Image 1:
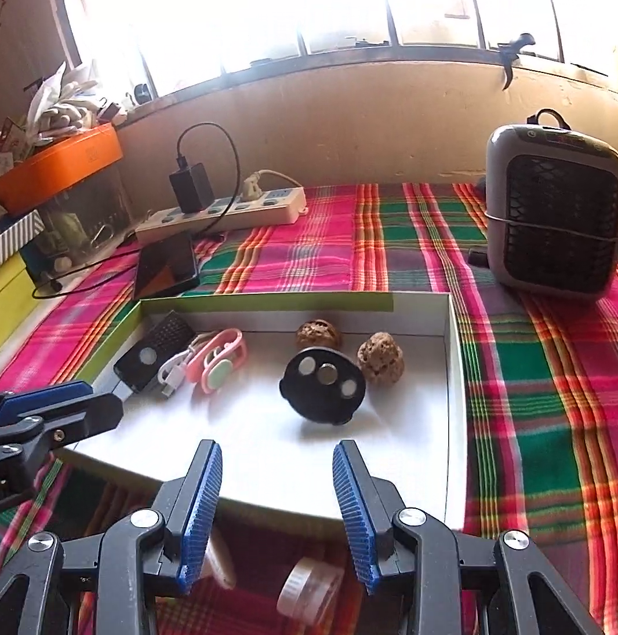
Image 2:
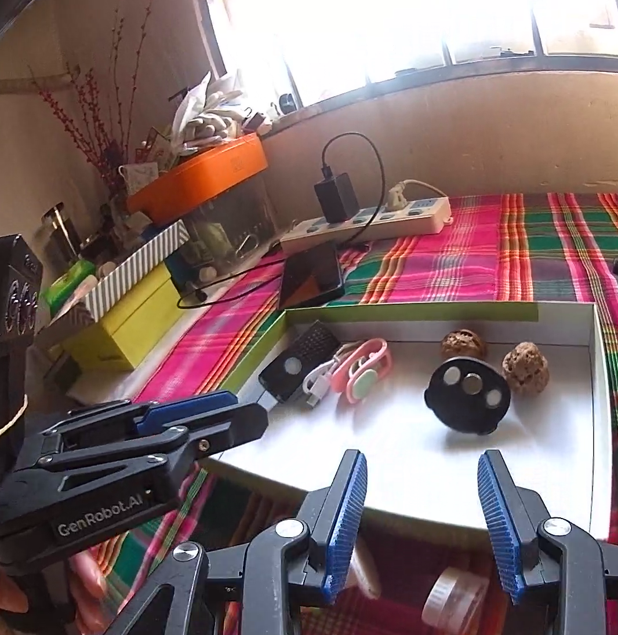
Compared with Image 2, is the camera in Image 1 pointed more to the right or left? right
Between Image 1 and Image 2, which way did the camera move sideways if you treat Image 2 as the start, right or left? right
